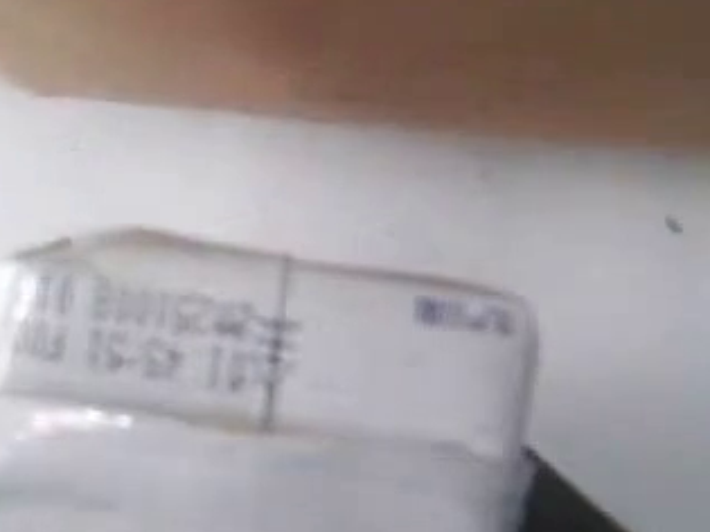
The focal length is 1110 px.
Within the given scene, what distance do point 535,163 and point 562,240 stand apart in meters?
0.017

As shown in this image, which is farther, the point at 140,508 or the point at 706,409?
the point at 706,409

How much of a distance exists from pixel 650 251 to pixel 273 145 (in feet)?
0.263

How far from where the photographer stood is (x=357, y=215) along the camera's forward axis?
0.228 m

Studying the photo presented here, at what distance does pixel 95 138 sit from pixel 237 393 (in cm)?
14.5

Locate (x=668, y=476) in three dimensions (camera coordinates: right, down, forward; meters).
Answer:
(0.061, 0.042, 0.232)

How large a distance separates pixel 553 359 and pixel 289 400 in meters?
0.149

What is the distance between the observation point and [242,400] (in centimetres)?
8.8

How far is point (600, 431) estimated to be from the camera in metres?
0.230

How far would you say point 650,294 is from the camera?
0.237m

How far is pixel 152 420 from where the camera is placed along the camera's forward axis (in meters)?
0.087

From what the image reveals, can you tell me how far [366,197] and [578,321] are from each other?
49mm

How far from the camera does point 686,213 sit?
241mm

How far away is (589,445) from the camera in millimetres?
229

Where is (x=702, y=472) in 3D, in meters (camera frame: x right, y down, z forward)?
(0.068, 0.041, 0.233)

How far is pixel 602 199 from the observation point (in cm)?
23.8

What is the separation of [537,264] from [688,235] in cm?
3.2

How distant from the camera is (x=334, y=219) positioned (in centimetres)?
22.7

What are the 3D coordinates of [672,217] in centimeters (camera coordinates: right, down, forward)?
(6.5, -1.0, 24.1)
